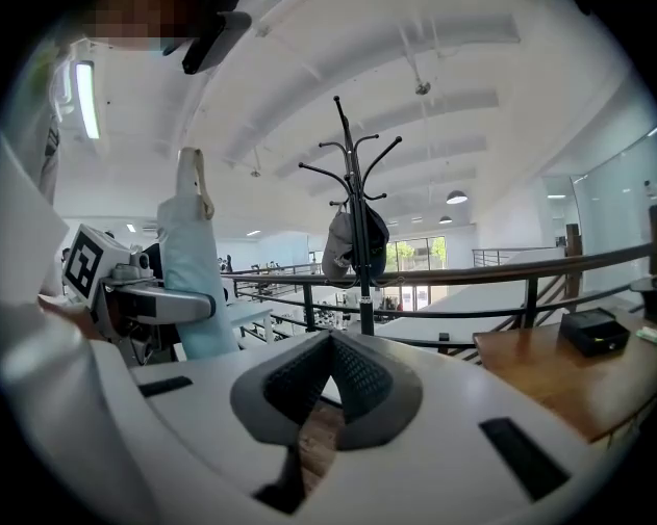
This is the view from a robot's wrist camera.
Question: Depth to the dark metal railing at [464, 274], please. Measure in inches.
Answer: 21.4 inches, roughly.

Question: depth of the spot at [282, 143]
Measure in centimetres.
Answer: Its depth is about 298.5 centimetres.

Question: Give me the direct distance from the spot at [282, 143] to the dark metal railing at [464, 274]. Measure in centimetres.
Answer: They're about 401.9 centimetres apart.

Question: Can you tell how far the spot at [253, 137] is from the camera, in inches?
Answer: I'd estimate 102.8 inches.

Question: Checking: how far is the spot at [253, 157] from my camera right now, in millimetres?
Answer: Somewhere near 3187 millimetres.

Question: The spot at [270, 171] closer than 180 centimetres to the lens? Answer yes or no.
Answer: no

